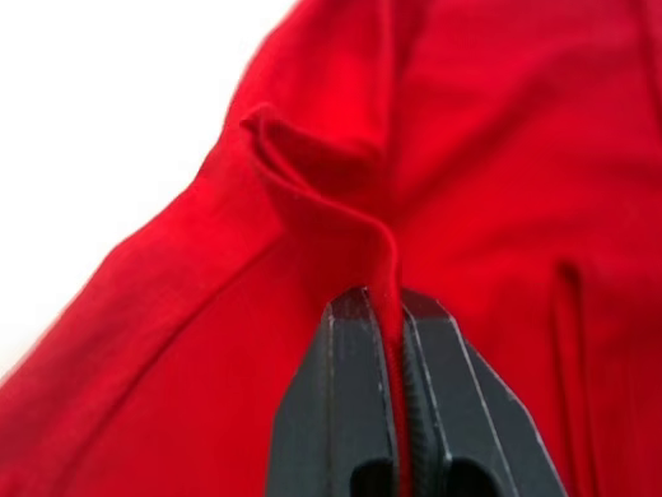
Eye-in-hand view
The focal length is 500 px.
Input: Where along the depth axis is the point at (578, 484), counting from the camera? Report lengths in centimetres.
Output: 9.3 cm
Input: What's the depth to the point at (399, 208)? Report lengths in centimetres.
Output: 11.7 cm
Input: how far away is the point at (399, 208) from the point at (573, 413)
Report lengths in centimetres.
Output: 5.7 cm
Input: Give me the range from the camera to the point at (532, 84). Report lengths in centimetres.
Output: 15.0 cm
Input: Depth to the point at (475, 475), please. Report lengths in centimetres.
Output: 5.6 cm
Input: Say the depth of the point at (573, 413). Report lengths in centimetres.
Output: 10.0 cm
